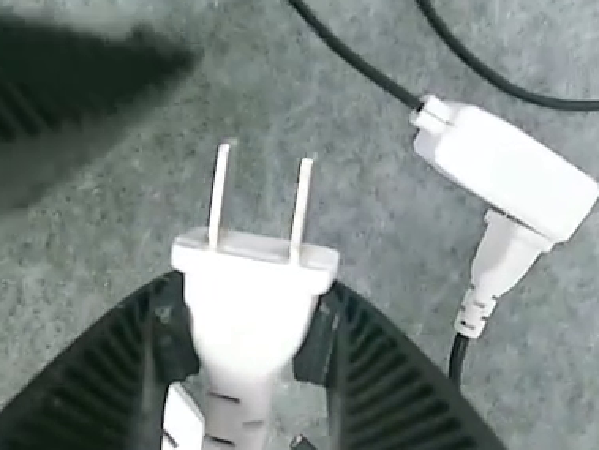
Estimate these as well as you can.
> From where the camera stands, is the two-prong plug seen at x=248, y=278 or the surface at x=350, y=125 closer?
two-prong plug seen at x=248, y=278
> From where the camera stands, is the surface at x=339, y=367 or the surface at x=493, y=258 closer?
surface at x=339, y=367
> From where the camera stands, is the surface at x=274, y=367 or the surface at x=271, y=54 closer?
surface at x=274, y=367
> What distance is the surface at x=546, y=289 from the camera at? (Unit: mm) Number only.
239
